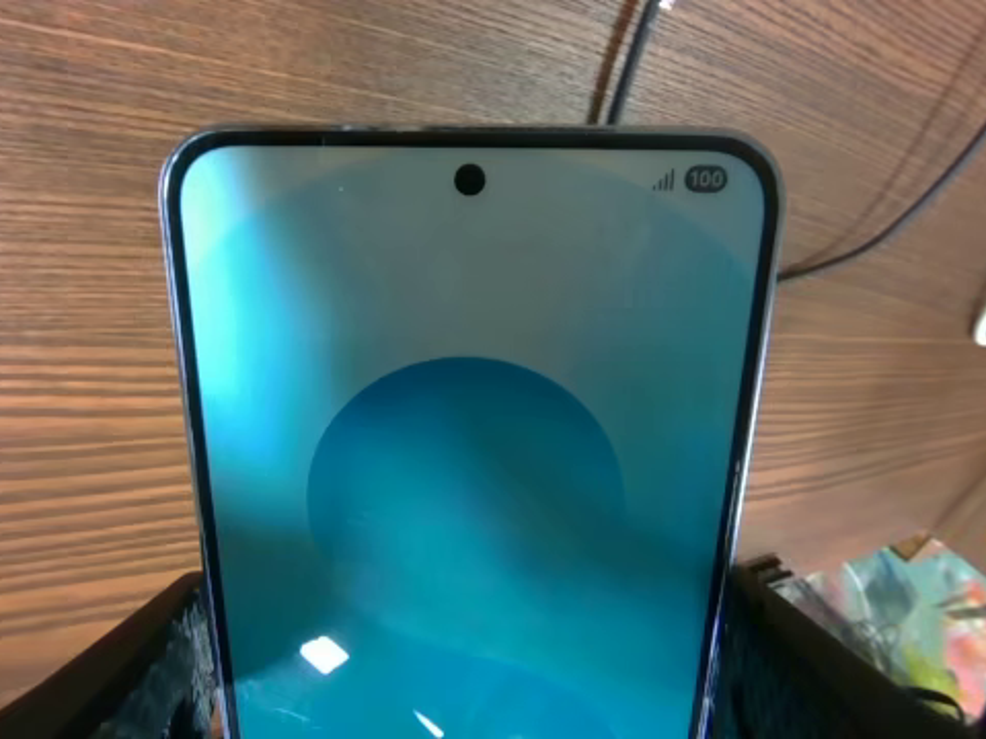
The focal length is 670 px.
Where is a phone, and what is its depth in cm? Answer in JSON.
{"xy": [469, 298], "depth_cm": 7.8}
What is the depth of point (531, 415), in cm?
8.3
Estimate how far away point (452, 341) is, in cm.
8.0
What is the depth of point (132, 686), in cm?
7.4
